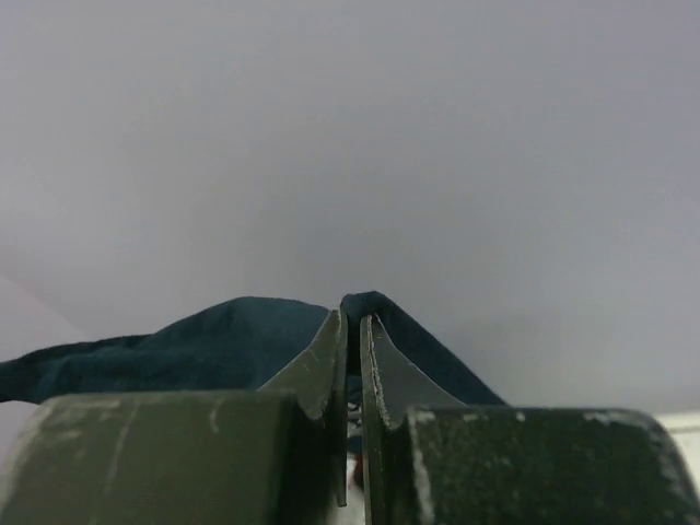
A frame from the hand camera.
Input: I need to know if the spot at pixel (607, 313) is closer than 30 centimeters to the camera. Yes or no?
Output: No
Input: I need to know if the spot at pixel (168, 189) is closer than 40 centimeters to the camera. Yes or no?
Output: No
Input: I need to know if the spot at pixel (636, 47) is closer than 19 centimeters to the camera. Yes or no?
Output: No
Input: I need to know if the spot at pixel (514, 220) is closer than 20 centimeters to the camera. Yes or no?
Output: No
